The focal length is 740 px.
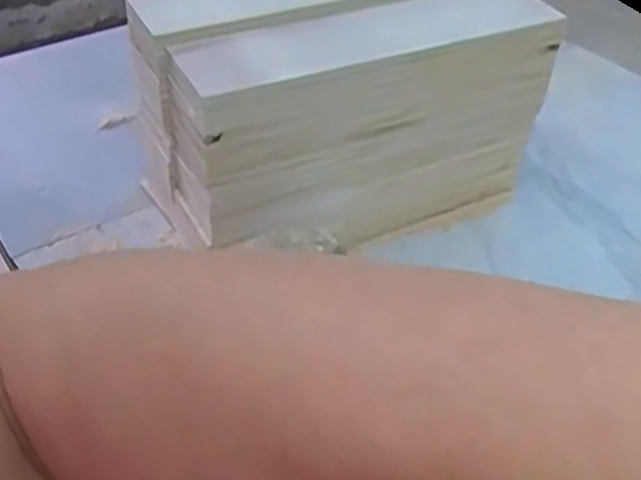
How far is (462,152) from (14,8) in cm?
219.1

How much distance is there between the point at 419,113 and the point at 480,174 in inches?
4.76

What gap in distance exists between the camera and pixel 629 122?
91.2 cm

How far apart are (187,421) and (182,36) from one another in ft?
1.571

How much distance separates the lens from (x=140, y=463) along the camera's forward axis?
172 millimetres

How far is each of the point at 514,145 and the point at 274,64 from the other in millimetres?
287

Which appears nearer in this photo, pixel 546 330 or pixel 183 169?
pixel 546 330

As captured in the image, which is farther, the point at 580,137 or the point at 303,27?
the point at 580,137

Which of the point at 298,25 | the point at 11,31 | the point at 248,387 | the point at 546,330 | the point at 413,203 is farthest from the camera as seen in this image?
the point at 11,31

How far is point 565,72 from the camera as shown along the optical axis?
3.305 feet

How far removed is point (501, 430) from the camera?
0.123 metres

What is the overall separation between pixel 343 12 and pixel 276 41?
0.085 metres

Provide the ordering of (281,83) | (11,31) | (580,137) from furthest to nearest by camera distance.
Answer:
(11,31) > (580,137) > (281,83)

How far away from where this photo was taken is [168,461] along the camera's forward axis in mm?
170

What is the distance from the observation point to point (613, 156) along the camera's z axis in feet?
2.799

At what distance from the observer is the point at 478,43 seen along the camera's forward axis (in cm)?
63.4

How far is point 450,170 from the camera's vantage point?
72.0 cm

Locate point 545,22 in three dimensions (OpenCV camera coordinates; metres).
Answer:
(0.194, -0.188, 0.649)

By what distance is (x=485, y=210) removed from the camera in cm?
75.4

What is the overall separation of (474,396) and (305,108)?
461mm

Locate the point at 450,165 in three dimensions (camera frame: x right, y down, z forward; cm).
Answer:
(12.4, -7.2, 71.5)

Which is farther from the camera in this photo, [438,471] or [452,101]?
[452,101]

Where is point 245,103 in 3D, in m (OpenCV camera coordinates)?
(-0.055, -0.099, 0.532)
